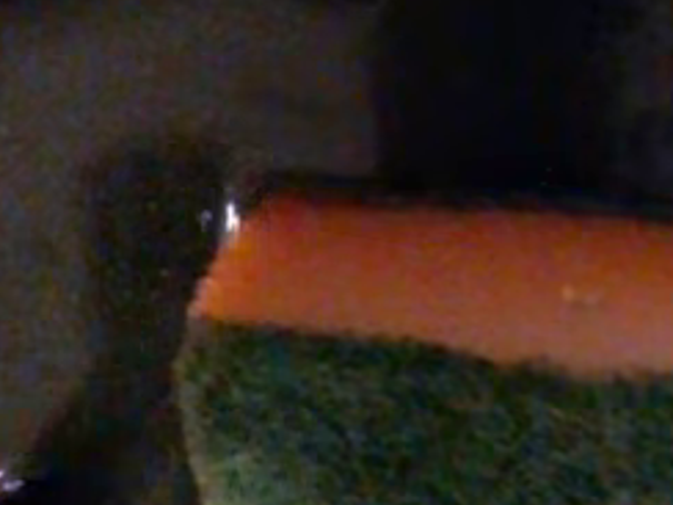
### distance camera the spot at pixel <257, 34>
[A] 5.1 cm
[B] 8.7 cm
[B] 8.7 cm

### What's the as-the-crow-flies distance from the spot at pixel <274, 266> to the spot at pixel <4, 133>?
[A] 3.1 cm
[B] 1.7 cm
[A] 3.1 cm

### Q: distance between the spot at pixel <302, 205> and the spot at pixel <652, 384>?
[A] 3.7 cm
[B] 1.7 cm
[A] 3.7 cm

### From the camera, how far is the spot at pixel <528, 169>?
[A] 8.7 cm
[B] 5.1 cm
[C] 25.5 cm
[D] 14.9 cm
[A] 8.7 cm

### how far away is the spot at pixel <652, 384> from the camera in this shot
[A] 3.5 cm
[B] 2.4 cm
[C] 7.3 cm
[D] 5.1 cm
[C] 7.3 cm

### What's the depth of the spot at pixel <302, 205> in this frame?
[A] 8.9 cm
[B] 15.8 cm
[A] 8.9 cm

